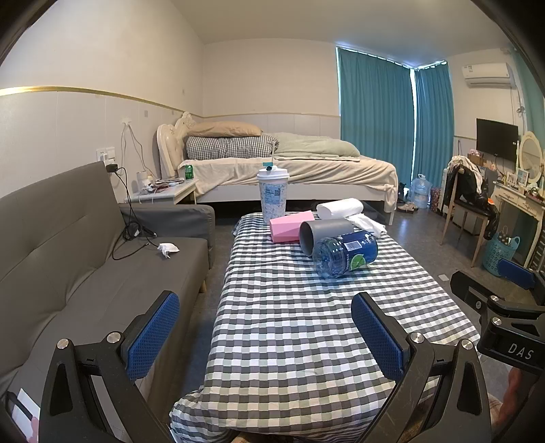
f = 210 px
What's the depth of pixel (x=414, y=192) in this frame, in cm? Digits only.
245
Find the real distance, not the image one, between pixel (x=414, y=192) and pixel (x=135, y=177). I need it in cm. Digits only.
333
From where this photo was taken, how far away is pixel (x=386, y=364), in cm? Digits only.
6
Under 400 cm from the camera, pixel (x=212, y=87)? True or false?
True.
